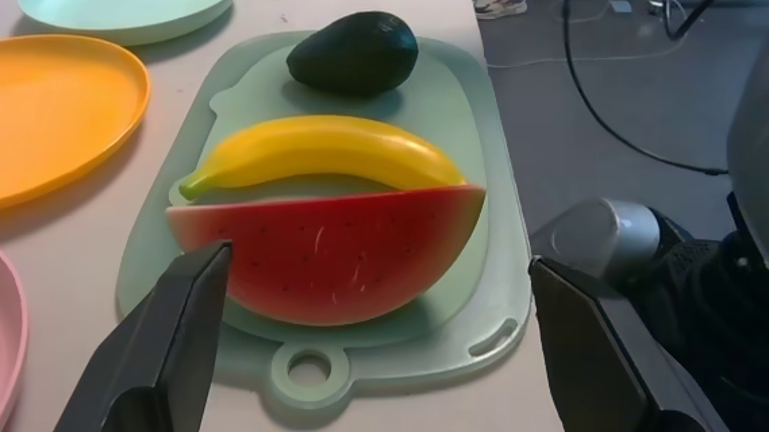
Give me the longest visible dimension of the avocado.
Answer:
I'd put the avocado at 9.1 cm.
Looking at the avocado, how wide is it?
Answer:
About 5.5 cm across.
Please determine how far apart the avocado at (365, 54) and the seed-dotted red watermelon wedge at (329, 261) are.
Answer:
Around 20.0 cm.
